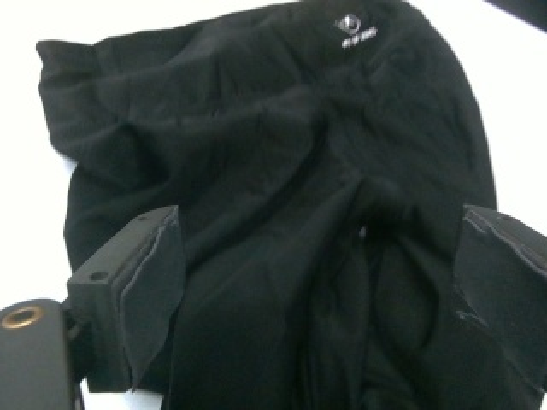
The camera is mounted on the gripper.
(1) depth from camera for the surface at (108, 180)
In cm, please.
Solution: 17.2 centimeters
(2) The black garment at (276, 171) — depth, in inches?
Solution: 7.5 inches
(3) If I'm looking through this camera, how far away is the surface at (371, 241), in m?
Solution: 0.183 meters
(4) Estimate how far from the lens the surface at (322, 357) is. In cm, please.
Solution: 13.1 centimeters
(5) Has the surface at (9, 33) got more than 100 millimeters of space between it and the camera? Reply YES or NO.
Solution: YES
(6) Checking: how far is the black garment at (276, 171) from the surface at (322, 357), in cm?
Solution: 9.4 centimeters
